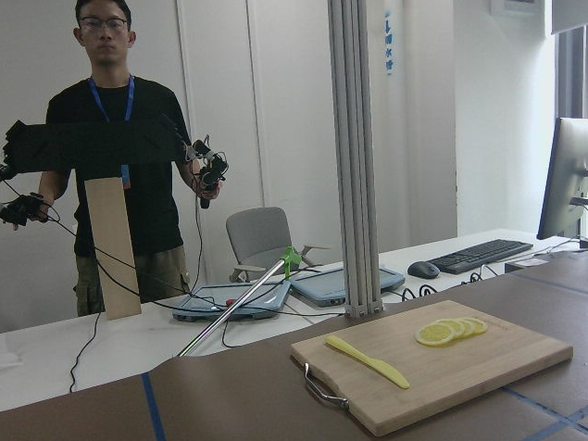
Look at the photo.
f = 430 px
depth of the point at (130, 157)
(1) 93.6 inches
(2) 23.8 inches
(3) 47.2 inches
(3)
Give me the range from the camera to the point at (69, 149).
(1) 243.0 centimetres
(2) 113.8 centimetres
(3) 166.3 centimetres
(2)
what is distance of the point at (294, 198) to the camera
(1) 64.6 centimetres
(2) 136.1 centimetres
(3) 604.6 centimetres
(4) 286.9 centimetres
(4)
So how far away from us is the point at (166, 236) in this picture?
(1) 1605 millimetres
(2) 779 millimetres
(1)
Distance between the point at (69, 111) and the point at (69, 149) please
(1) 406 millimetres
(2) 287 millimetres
(1)
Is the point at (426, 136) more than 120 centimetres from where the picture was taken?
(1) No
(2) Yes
(2)
